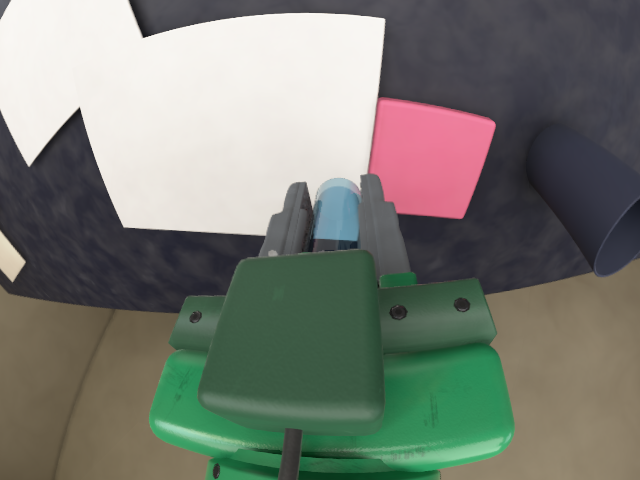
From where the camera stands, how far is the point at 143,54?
0.146 metres

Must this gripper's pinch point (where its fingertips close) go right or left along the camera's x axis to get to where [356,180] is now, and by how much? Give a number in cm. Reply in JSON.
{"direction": "right", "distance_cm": 2.1}

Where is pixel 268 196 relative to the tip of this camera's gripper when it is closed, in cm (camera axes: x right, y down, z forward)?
(-5.6, -1.4, 8.0)

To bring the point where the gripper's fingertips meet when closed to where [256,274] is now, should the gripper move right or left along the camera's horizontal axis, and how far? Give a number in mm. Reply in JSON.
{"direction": "left", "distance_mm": 23}

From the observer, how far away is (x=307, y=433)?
4.3 centimetres

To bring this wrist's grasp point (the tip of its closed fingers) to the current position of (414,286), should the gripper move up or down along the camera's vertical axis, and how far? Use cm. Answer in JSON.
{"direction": "down", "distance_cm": 3.8}

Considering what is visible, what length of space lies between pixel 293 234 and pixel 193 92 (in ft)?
0.501

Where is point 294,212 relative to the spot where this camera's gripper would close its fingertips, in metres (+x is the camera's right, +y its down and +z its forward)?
(-0.022, 0.011, -0.029)

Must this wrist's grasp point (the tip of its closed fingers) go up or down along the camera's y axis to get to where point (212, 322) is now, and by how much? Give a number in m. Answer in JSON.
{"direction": "down", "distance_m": 0.049}

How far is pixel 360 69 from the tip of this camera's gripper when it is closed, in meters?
0.096

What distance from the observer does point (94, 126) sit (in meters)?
0.183

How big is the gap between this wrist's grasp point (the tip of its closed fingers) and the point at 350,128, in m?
0.070

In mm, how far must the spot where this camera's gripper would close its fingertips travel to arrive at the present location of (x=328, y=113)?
74

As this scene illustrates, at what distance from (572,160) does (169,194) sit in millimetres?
361

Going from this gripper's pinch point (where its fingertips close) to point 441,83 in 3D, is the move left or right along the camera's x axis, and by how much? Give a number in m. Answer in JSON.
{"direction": "right", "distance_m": 0.083}

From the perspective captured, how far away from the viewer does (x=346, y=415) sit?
0.106 feet

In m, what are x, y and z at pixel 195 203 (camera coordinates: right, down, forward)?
(-0.122, -0.036, 0.244)

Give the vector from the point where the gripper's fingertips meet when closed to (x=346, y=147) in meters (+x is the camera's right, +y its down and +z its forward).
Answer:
(0.011, -0.048, 0.046)

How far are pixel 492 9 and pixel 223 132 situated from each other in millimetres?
236

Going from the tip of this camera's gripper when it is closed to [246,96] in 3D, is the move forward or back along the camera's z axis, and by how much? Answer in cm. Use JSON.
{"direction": "forward", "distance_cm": 2.0}
